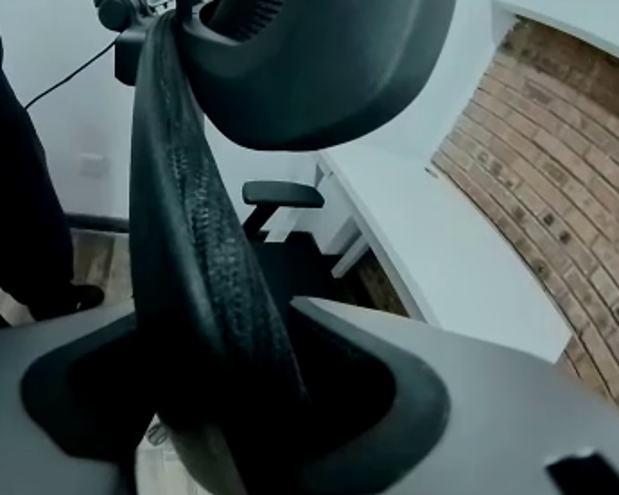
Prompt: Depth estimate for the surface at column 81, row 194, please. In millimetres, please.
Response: 815 millimetres.

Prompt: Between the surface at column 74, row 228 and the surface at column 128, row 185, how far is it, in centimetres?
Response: 37.0 centimetres.

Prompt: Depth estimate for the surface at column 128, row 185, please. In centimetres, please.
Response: 85.8 centimetres.

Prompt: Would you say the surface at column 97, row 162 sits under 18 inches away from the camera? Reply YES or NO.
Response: NO.

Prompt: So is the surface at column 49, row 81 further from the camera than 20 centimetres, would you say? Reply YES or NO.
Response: YES.

